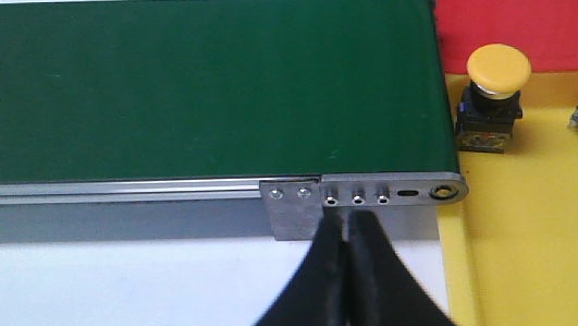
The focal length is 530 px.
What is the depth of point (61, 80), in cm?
33.8
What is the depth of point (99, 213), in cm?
35.9
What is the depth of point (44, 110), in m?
0.324
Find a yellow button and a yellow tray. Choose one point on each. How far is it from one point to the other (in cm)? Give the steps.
Yellow button: pixel (499, 68), depth ≈ 32.4 cm
Yellow tray: pixel (569, 242), depth ≈ 33.3 cm
Gap across the image ≈ 11.6 cm
Depth gap = 33.3 - 32.4 = 0.9 cm
Distance = √(gap across the image² + depth gap²) = √(11.6² + 0.9²) = 11.6 cm
